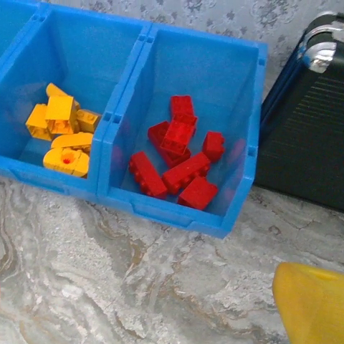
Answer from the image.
Left or right of the gripper: the blue tray @ <204, 39>?
right
Give the depth of the blue tray @ <204, 39> relative to the camera.
approx. 0.358 m
